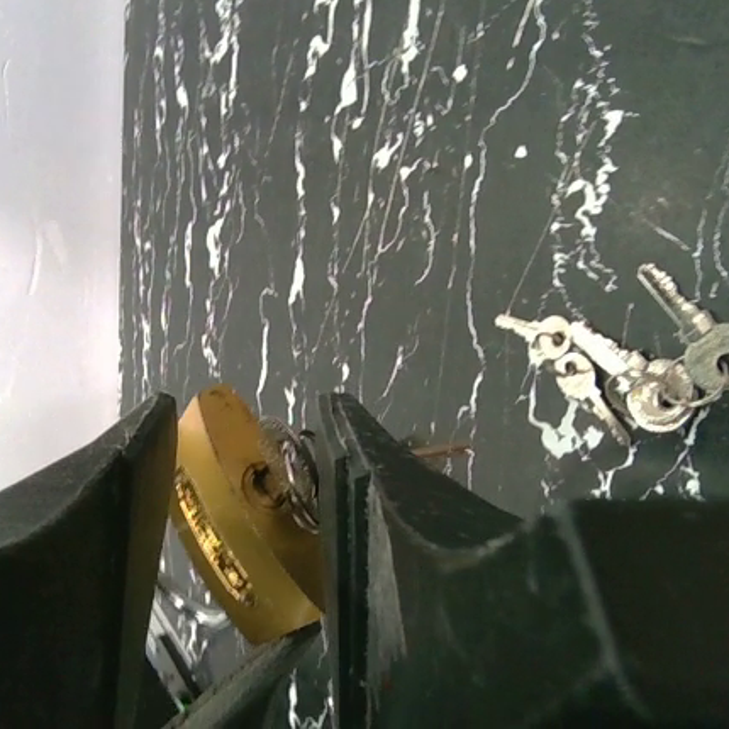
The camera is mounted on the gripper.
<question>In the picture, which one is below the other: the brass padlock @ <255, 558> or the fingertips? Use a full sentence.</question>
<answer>The brass padlock @ <255, 558> appears below the fingertips in the picture.</answer>
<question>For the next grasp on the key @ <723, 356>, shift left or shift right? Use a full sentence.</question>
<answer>To bring the tool in line with the key @ <723, 356>, nudge it right.</answer>
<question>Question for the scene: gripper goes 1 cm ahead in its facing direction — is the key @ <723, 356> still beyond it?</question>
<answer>Yes.</answer>
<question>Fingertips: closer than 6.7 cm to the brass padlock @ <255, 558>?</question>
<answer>Yes.</answer>
